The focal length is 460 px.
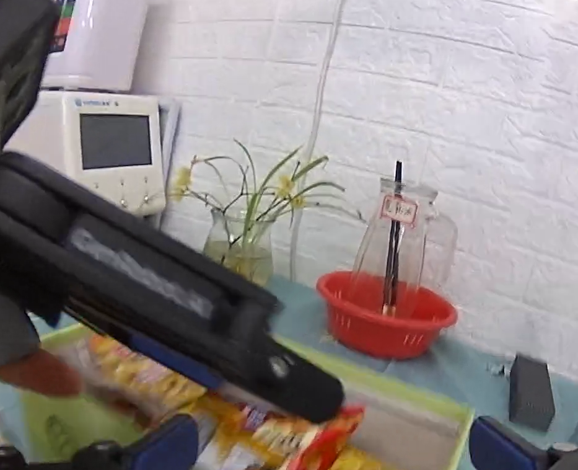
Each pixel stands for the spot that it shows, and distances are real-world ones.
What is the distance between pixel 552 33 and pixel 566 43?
0.024 meters

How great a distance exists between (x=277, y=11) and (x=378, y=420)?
2.237ft

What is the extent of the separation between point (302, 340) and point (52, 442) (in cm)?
35.2

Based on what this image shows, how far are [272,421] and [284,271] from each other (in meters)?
0.489

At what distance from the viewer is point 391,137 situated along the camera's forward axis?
663mm

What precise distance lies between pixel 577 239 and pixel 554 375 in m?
0.200

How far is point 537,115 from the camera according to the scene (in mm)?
554

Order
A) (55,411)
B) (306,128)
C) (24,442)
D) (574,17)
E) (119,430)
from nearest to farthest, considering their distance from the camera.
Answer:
(119,430) → (55,411) → (24,442) → (574,17) → (306,128)

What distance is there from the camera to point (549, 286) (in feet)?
1.852

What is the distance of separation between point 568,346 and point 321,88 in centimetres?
54.0

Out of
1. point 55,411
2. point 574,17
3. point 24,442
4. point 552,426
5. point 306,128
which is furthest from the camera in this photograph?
point 306,128

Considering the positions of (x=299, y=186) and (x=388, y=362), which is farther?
(x=299, y=186)

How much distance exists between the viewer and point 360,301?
0.618 m

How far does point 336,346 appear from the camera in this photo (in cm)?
56.0

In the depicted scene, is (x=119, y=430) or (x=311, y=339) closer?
(x=119, y=430)

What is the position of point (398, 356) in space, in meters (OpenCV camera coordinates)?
(0.133, 0.148, 0.540)

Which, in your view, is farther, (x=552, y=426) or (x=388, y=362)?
(x=388, y=362)

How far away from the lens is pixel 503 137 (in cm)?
58.1

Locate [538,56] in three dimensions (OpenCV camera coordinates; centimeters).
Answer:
(33.4, -26.4, 54.3)

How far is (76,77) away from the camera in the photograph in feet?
2.311

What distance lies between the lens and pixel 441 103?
0.622 meters

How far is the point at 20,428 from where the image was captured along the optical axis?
1.009ft

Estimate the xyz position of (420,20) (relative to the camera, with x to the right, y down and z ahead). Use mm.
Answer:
(185, -329, 621)
